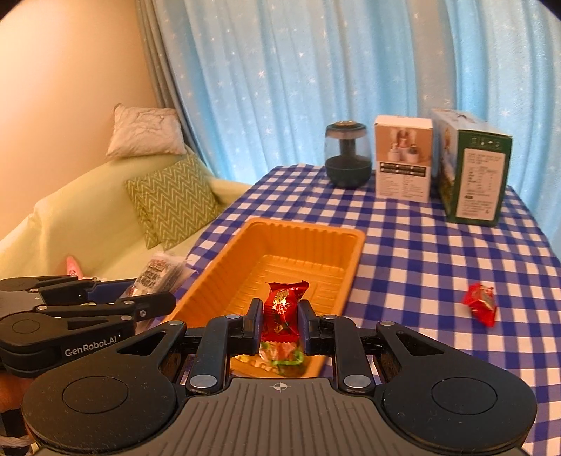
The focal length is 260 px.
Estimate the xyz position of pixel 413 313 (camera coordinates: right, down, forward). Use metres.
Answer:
(0.195, 0.102, 0.337)

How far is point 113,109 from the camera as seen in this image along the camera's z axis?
1.188m

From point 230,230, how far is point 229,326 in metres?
0.506

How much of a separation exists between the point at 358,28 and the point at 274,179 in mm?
578

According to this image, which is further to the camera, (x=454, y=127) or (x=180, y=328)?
(x=454, y=127)

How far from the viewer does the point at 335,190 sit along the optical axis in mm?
665

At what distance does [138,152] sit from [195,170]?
330mm

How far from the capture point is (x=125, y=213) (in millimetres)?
1177

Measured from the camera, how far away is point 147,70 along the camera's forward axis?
4.112ft

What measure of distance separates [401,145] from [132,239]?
4.260 feet

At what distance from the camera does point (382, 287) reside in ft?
1.275

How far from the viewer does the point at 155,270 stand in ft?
0.673

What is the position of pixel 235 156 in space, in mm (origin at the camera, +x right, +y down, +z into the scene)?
(-240, -463, 1350)

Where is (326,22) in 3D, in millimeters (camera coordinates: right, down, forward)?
(154, -734, 633)

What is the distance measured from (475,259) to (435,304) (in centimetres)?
14.2

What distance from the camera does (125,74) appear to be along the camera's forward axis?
1.158 m

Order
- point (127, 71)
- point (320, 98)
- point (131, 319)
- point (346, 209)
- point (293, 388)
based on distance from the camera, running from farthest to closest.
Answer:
1. point (127, 71)
2. point (320, 98)
3. point (346, 209)
4. point (131, 319)
5. point (293, 388)

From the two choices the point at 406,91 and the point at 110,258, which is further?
the point at 110,258

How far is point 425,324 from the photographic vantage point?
1.045ft

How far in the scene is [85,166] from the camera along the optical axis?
44.68 inches

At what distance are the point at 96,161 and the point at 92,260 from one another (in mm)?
568

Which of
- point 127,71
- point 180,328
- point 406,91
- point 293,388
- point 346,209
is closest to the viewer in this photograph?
point 293,388
